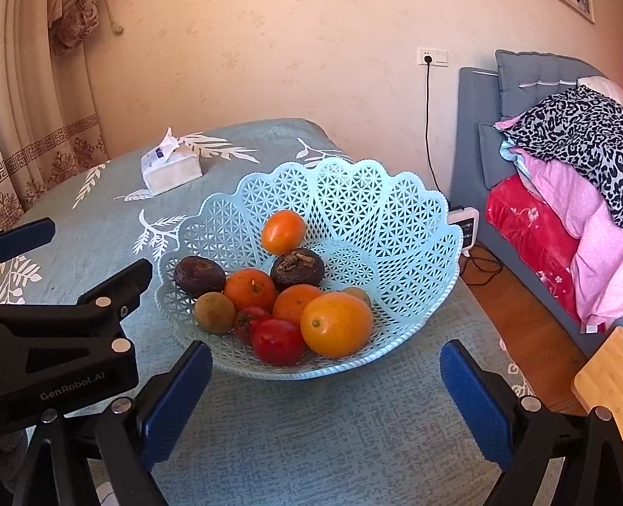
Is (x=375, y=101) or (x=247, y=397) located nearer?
(x=247, y=397)

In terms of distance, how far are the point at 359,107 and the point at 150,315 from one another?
125.3cm

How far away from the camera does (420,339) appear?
6.85 inches

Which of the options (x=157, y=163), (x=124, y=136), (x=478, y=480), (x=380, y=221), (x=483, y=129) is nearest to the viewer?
(x=478, y=480)

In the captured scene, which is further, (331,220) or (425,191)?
(331,220)

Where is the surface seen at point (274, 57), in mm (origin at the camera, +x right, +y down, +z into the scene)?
(-158, -797, 1000)

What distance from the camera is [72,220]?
0.403 metres

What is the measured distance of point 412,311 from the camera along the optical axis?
16.6cm

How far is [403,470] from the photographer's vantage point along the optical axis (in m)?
0.108

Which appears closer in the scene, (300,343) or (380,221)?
(300,343)

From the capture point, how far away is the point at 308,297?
18.2 cm

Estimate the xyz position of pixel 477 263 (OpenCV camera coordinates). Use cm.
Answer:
(81.4, 4.7, 128.0)

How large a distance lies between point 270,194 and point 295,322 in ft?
0.494

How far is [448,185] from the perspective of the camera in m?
1.516

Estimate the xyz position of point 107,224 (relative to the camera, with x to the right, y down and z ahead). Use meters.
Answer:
(-0.313, -0.047, 0.369)

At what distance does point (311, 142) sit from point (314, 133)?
58 mm

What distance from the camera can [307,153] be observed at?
1.528 feet

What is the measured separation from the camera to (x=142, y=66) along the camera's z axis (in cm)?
87.3

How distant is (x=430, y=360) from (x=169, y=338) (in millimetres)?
188

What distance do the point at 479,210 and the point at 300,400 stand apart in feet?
4.837

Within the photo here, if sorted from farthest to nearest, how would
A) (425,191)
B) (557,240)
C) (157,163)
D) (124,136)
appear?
(124,136)
(557,240)
(157,163)
(425,191)

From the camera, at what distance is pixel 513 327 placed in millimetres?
970

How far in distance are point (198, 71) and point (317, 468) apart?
1278 mm
